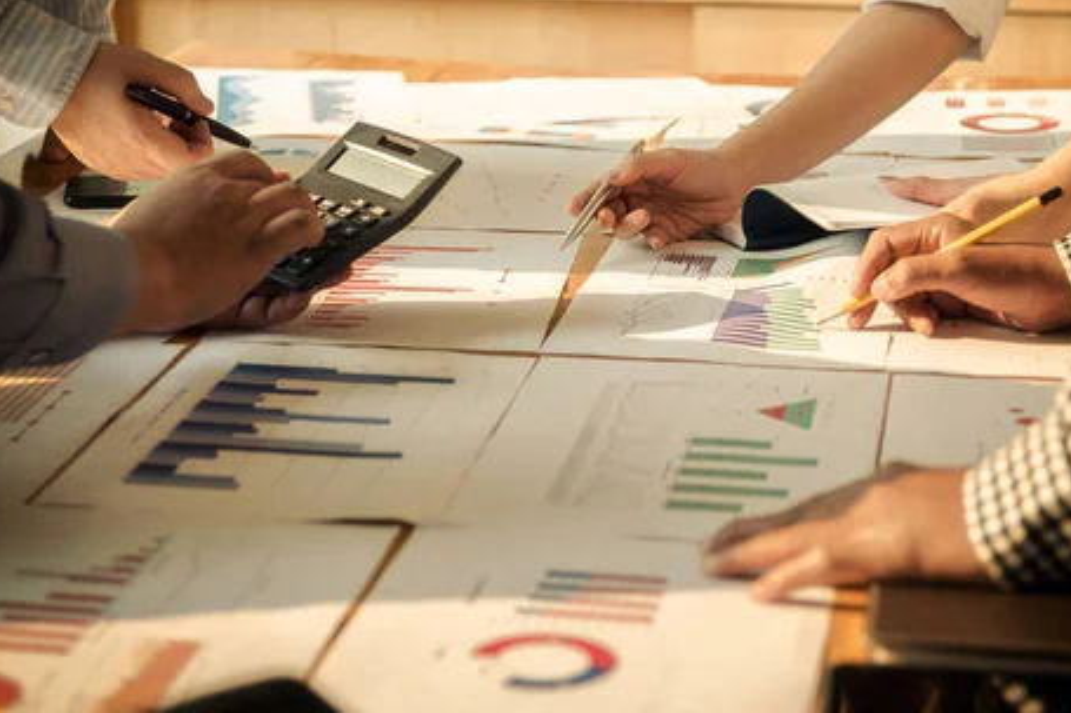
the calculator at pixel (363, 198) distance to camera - 6.8ft
